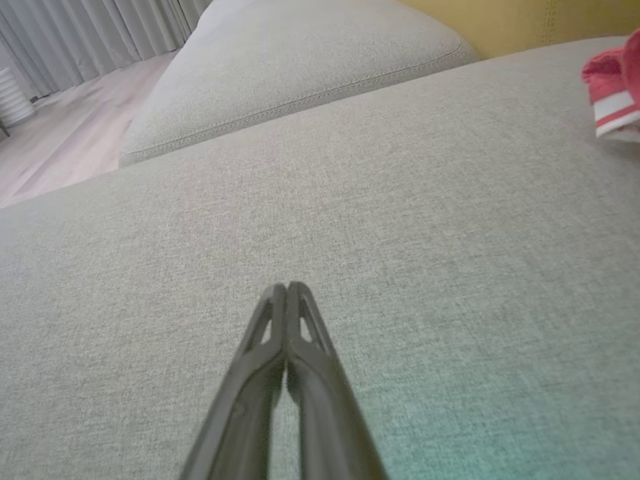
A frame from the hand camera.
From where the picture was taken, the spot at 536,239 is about 17.1 centimeters away.
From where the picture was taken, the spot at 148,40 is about 316.0 centimeters away.
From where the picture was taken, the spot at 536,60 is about 33.8 centimeters away.
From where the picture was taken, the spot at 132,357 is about 16.2 centimeters away.
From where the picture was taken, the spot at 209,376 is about 14.9 centimeters away.
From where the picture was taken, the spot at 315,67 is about 54.0 centimeters away.
